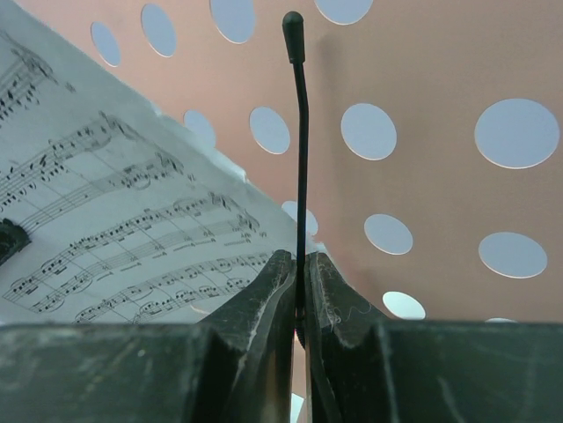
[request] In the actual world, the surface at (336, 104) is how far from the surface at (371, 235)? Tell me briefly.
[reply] Between the surface at (336, 104) and the surface at (371, 235), the distance is 0.065 meters.
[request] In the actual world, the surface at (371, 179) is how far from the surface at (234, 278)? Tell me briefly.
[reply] Between the surface at (371, 179) and the surface at (234, 278), the distance is 0.084 meters.
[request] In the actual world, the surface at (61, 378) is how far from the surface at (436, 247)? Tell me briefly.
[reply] Between the surface at (61, 378) and the surface at (436, 247), the distance is 0.154 meters.
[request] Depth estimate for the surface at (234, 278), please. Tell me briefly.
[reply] From where the picture was taken, the surface at (234, 278) is about 0.191 meters away.
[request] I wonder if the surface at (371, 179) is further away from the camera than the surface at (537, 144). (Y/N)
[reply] Y
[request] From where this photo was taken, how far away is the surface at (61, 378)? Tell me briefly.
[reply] The range from the camera to the surface at (61, 378) is 0.032 meters.
